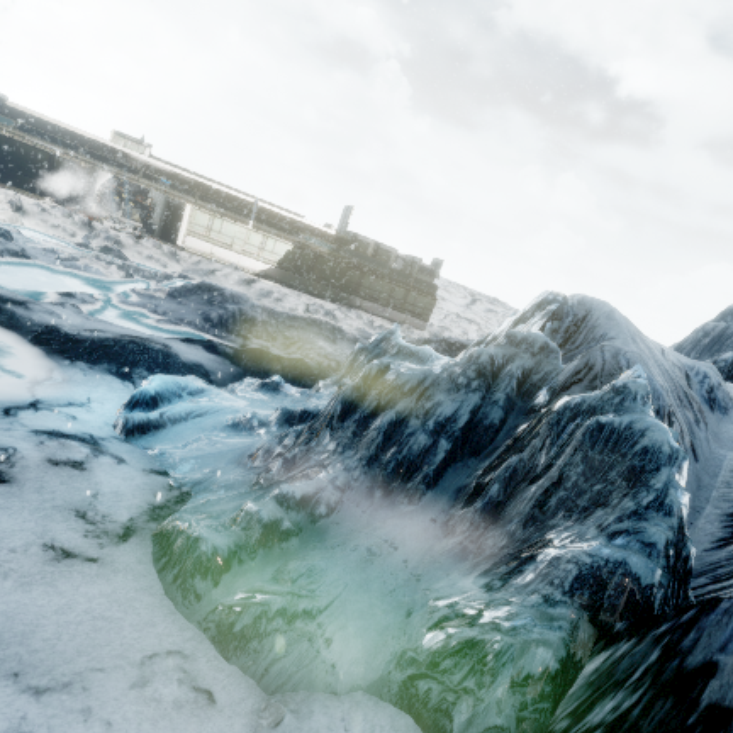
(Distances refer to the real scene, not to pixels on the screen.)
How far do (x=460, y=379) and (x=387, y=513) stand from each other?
2.25 metres

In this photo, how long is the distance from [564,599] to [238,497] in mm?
4838

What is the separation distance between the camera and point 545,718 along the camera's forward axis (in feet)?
14.5

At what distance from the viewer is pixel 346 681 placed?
16.8 feet

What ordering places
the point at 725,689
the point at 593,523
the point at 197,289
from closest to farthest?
the point at 725,689 → the point at 593,523 → the point at 197,289

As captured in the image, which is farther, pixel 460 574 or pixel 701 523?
pixel 701 523

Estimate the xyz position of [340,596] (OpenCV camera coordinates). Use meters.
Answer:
(-0.29, 2.54, 5.71)

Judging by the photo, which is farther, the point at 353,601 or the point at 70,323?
the point at 70,323

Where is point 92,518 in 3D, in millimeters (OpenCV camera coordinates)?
(-3638, 2030, 6906)

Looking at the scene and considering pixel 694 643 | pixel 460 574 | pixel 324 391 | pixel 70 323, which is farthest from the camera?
pixel 70 323

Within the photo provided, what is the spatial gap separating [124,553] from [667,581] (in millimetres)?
6067

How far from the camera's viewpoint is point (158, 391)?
36.4 ft

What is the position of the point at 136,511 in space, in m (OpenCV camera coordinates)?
(-3.24, 2.06, 7.35)

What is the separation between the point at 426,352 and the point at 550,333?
3.35m

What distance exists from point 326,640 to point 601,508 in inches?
124

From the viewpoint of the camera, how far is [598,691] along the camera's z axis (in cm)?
425

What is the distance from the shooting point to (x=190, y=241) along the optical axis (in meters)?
36.5

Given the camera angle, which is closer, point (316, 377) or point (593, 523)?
point (593, 523)

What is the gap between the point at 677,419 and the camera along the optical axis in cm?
829

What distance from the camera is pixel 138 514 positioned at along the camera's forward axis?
7305 mm

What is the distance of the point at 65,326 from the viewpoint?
14112 millimetres

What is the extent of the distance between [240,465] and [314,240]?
32054mm

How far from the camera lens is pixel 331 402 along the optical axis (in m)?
8.27
